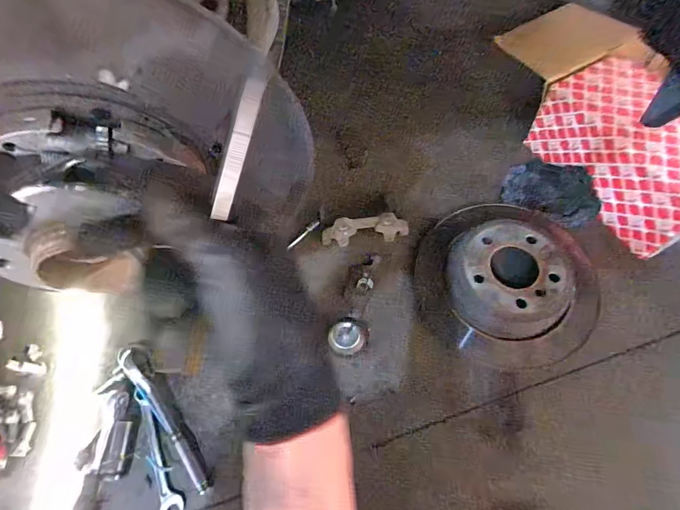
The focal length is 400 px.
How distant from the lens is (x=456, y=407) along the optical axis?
589mm

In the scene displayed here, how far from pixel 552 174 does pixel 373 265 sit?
0.394 m

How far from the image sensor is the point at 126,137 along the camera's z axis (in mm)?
280

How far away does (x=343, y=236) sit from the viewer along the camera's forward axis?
68.2cm

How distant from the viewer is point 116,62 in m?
0.261

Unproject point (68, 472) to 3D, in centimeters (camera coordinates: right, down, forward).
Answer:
(-40.1, 32.0, 59.2)

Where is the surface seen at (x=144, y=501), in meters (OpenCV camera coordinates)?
(-0.277, 0.350, 0.567)

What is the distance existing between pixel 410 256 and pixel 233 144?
1.648 feet

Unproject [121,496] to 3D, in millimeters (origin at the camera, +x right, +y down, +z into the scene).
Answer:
(-313, 346, 573)

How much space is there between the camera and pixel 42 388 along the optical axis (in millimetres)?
649

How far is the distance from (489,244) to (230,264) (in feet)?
1.797

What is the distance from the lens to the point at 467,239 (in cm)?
65.8

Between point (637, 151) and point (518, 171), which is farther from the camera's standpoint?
point (518, 171)

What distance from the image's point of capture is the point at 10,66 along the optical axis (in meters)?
0.245

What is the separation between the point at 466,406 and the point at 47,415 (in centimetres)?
64.9

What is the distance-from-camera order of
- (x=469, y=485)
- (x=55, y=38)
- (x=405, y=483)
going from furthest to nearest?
(x=405, y=483)
(x=469, y=485)
(x=55, y=38)

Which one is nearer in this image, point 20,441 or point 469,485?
point 469,485

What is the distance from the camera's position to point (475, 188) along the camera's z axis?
77.5 centimetres

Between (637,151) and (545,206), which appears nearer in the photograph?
(637,151)

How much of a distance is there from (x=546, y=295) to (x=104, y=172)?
57.9 cm

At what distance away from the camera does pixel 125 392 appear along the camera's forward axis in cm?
61.9

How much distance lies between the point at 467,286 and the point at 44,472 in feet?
2.271

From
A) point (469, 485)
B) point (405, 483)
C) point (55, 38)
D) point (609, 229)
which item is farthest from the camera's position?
point (609, 229)
